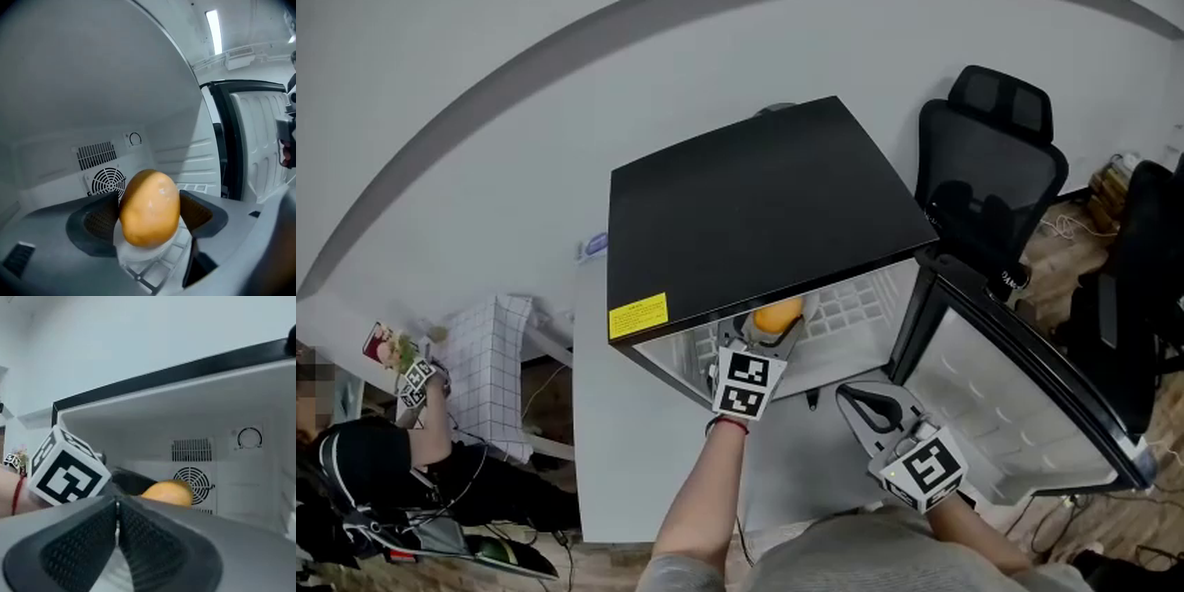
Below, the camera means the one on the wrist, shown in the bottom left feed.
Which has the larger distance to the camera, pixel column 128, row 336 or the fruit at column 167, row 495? I'd go with pixel column 128, row 336.
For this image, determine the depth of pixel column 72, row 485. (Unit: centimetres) Looks like 17.4 cm.
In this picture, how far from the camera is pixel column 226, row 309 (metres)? 0.743 m or so.
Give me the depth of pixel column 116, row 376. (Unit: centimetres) Roughly 112.5 cm from the viewpoint.
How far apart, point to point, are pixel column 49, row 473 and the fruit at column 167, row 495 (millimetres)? Looks like 162 mm.
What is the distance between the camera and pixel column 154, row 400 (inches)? Close to 9.5 in.
